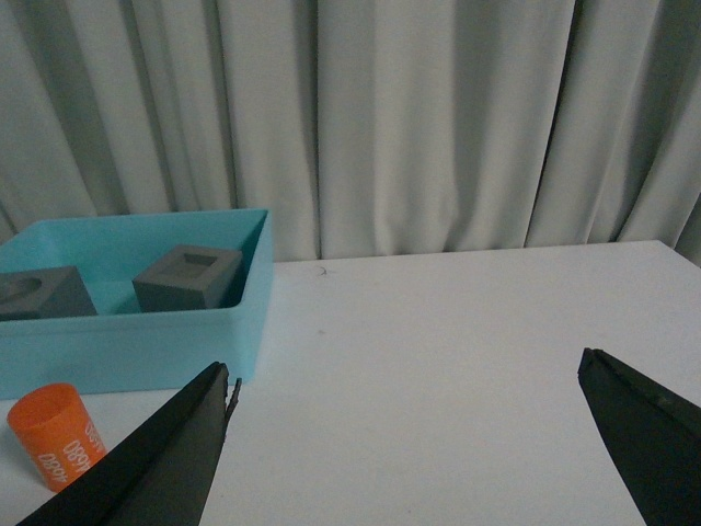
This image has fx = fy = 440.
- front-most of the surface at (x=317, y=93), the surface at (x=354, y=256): The surface at (x=317, y=93).
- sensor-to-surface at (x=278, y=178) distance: 612 mm.
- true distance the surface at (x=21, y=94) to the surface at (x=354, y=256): 480 mm.
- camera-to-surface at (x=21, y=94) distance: 524 mm.
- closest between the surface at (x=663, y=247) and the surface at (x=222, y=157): The surface at (x=222, y=157).
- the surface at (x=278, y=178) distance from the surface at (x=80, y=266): 319 mm.
